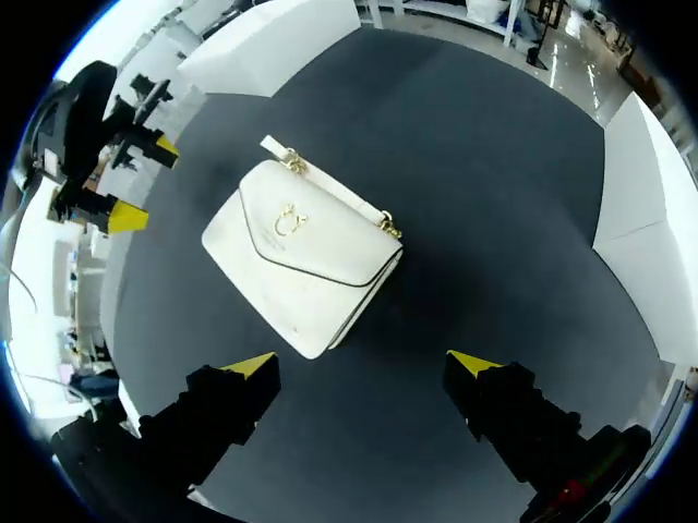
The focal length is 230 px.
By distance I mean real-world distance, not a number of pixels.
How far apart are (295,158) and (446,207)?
19.2cm

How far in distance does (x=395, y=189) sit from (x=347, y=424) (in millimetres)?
282

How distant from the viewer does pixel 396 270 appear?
0.24m

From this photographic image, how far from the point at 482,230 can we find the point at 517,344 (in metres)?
0.13

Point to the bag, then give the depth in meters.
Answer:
(299, 255), 0.202 meters

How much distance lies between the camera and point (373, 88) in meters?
0.28

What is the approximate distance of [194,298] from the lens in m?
0.30

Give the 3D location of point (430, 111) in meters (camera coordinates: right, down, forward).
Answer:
(0.096, -0.220, 0.254)

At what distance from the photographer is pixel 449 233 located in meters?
0.23

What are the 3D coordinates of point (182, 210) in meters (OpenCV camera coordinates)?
(-0.341, -0.114, 0.334)

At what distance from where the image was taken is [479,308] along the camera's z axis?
216mm

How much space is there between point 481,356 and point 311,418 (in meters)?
0.21

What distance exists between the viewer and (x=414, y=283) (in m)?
0.23

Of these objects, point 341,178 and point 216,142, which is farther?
point 216,142

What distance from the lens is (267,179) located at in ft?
0.75

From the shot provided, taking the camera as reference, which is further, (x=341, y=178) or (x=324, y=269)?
(x=341, y=178)

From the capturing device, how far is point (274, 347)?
259 millimetres
